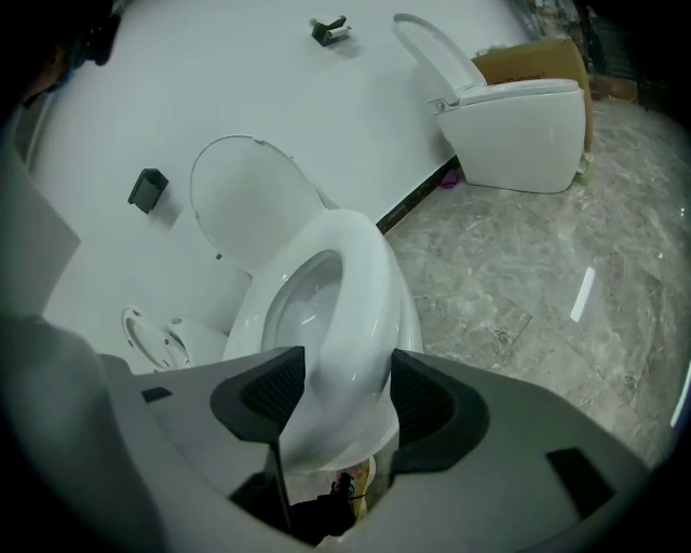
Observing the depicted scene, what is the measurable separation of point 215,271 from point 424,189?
134.2cm

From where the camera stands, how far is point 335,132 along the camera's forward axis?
0.645 meters

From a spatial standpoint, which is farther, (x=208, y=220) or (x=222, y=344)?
(x=222, y=344)

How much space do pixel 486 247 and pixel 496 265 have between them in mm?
92

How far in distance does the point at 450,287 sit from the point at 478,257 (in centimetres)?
16.9

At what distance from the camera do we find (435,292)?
22.43 inches

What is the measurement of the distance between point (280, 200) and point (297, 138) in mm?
432

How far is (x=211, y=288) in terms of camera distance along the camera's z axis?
0.766 m

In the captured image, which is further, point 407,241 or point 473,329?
point 407,241

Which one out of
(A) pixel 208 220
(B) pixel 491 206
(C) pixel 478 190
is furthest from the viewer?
(C) pixel 478 190

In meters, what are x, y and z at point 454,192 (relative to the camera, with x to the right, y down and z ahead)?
(0.633, -0.462, 0.822)

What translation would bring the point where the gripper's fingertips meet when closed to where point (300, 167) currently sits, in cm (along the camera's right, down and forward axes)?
(-12.9, -34.5, 30.6)

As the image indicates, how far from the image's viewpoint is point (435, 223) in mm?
781

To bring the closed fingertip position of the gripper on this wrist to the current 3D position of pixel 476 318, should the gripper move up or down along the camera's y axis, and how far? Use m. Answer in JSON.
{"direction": "down", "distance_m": 0.098}

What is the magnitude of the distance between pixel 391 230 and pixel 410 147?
51.9 cm

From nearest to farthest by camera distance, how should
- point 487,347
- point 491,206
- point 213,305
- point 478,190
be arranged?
point 487,347, point 491,206, point 478,190, point 213,305

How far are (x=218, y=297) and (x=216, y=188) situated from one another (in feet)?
2.261

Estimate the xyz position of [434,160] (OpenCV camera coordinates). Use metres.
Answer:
(0.560, -0.711, 0.866)

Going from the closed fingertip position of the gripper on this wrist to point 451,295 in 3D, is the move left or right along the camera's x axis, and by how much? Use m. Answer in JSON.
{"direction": "right", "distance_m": 0.377}

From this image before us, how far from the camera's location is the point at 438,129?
766 millimetres

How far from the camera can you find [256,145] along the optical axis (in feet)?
1.213

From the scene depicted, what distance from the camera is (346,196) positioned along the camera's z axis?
0.813 m

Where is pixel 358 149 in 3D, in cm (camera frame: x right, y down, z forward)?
(5.5, -61.3, 71.9)

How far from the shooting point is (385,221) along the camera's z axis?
96.0cm

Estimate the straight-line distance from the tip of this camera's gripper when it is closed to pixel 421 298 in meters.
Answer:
0.567

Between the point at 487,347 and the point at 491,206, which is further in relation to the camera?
the point at 491,206

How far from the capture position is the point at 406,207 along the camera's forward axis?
961 millimetres
